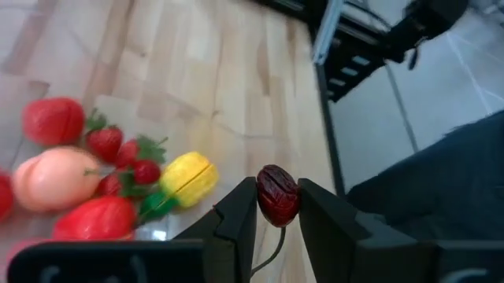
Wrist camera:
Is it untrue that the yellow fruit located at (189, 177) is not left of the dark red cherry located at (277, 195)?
yes
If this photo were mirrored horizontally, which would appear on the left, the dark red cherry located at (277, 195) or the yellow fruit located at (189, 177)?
the dark red cherry
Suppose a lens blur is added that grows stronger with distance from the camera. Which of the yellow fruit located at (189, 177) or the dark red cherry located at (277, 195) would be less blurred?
the dark red cherry
